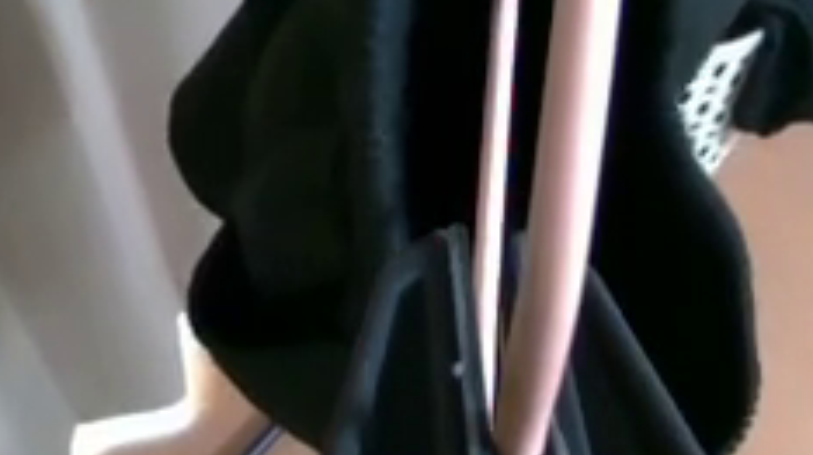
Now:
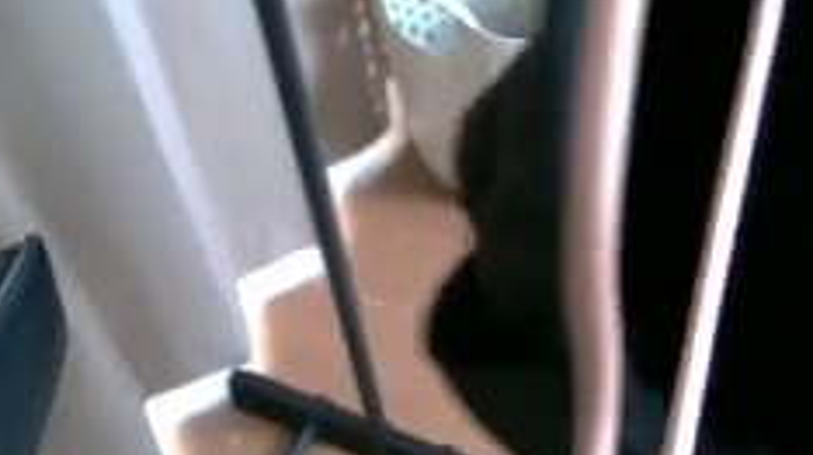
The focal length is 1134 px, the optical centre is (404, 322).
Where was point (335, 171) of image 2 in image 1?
hidden
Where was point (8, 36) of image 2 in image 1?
out of view
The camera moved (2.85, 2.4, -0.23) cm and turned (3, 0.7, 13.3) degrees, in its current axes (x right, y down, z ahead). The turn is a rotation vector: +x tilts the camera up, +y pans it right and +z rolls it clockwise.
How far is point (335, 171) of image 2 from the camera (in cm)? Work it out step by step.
Same point in image 1: hidden, so can't triangulate
Depth ≈ 143.8 cm
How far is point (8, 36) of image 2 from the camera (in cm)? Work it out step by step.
Same point in image 1: out of view, so can't triangulate
Depth ≈ 80.0 cm
